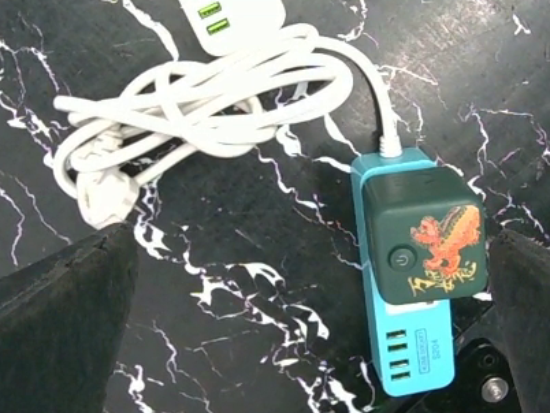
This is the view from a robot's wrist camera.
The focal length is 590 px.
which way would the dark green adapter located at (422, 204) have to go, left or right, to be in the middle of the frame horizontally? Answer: left
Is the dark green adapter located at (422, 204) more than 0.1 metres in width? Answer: No
